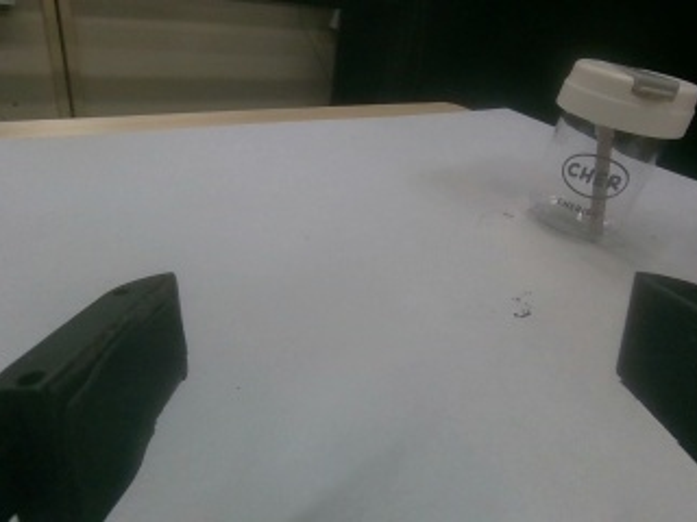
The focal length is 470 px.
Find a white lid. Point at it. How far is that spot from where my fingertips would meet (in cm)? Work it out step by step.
Where the fingertips would meet: pixel (395, 292), depth ≈ 11.4 cm
White lid: pixel (632, 101), depth ≈ 29.3 cm
Ahead = object depth - fingertip depth = 29.3 - 11.4 = 17.9 cm
Right of the fingertips ≈ 16.4 cm
Down from the fingertips ≈ -10.8 cm
Straight-line distance = √(ahead² + right² + down²) = √(17.9² + 16.4² + (-10.8)²) = 26.6 cm
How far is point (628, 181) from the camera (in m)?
0.322
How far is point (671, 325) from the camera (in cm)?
8.1
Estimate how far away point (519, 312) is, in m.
0.258
